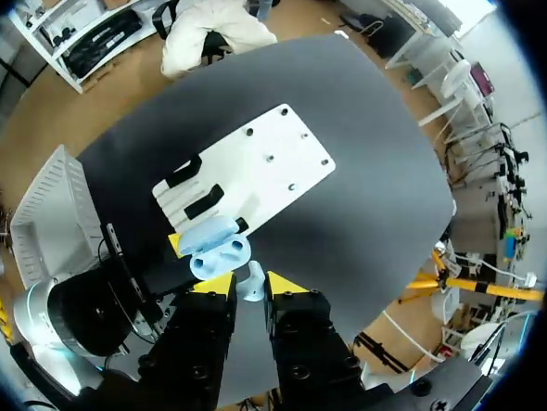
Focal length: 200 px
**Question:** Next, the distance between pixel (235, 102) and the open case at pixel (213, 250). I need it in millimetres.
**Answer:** About 306 millimeters.

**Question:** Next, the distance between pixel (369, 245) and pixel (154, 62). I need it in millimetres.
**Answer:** About 1807 millimeters.

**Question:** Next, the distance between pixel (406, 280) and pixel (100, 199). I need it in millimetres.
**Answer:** About 700 millimeters.

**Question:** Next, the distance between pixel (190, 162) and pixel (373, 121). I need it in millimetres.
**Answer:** About 405 millimeters.

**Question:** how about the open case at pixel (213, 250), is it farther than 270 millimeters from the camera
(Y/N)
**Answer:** N.

